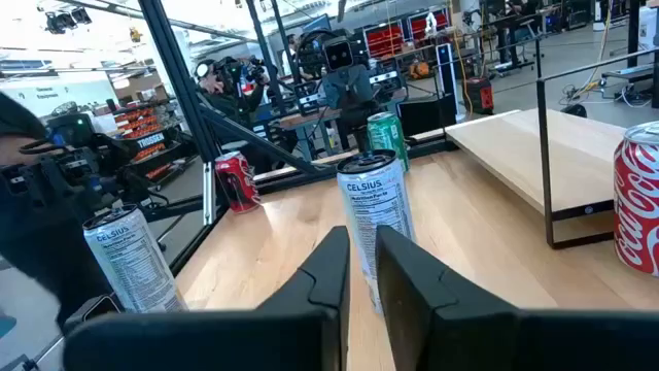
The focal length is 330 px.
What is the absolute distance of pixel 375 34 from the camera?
3799mm

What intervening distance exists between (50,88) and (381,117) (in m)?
4.20

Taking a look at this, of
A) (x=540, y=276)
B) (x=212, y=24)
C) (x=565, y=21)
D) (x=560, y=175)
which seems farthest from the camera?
(x=565, y=21)

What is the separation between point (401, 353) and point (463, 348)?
0.116 feet

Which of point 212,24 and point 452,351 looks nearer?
point 452,351

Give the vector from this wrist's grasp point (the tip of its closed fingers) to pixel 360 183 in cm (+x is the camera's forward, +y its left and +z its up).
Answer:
(13.1, -1.2, 1.9)

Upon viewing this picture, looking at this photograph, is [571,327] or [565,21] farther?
[565,21]

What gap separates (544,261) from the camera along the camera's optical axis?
1.120ft

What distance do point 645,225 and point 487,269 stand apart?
134 mm

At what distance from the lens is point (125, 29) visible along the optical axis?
12.759ft

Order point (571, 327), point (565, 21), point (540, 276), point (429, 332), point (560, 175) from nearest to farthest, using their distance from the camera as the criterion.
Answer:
1. point (571, 327)
2. point (429, 332)
3. point (540, 276)
4. point (560, 175)
5. point (565, 21)

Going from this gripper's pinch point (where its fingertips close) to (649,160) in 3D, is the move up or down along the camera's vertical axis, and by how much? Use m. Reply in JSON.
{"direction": "up", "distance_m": 0.037}

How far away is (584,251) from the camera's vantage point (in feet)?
1.10

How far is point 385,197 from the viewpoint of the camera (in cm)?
24.4

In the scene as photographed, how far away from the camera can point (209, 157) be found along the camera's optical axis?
2.540 feet

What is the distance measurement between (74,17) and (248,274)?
4.57 metres

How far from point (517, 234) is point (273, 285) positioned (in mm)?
305

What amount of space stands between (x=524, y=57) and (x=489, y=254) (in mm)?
4475

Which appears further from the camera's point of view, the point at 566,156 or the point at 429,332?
the point at 566,156

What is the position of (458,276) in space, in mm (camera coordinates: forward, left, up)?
(71, -28, -20)

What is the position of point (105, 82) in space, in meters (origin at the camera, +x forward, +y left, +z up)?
(3.776, 2.554, 1.162)

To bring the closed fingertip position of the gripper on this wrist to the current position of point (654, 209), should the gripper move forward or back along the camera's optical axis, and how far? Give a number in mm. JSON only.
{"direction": "forward", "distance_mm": 153}

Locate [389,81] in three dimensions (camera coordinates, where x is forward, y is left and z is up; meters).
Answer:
(0.589, -0.107, 0.182)

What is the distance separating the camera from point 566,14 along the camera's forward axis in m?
3.92

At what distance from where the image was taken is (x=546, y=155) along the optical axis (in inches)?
12.68

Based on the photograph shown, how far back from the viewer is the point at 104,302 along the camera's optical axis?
1.314ft

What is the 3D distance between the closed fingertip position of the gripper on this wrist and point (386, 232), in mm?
13
